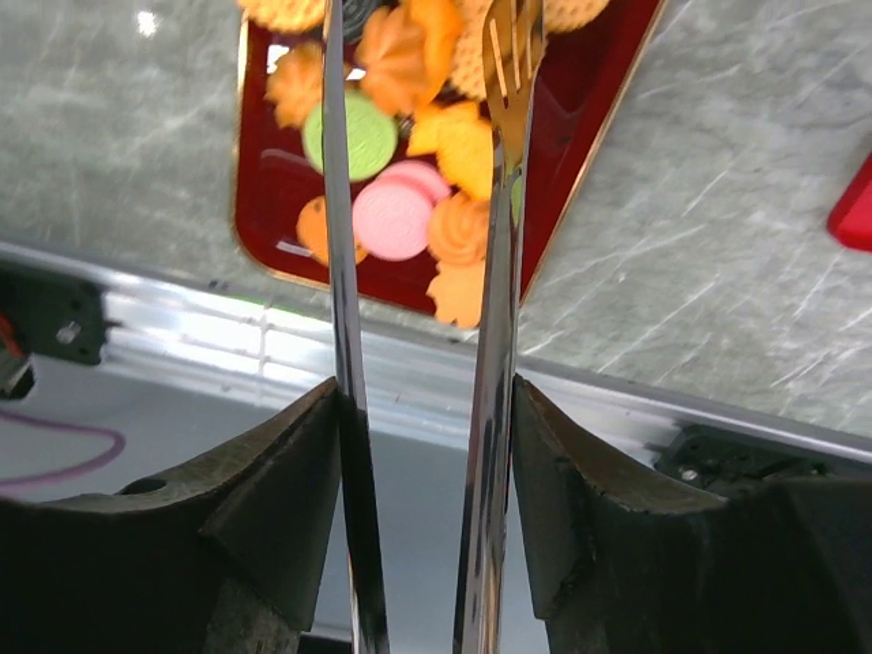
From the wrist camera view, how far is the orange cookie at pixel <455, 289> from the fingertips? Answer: Distance from the claw tips to the orange cookie at pixel <455, 289> is estimated at 6.2 in.
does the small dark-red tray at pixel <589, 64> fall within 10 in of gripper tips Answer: yes
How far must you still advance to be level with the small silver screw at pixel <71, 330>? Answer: Only counting the approach direction, the small silver screw at pixel <71, 330> is forward of the fingertip plane by 5.4 in.
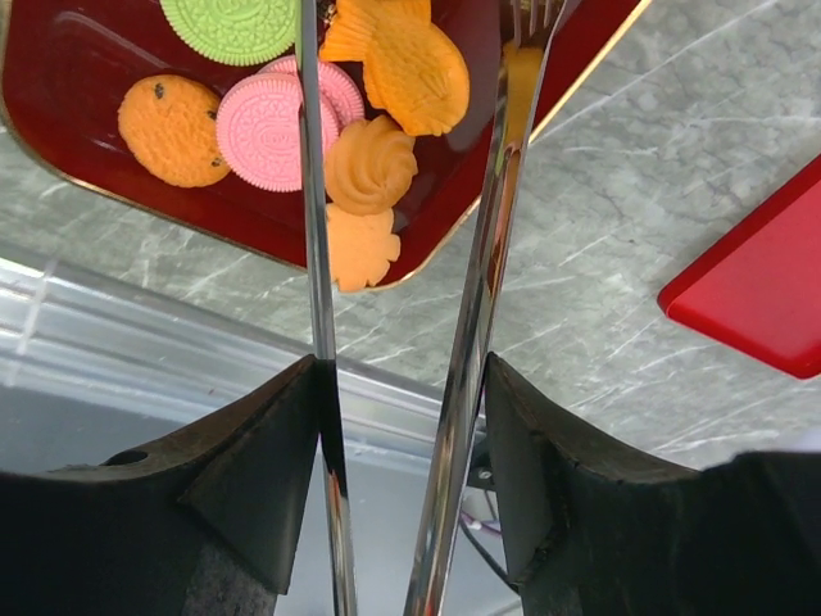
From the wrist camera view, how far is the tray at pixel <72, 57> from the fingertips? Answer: Distance from the claw tips to the tray at pixel <72, 57> is estimated at 6.0 in.
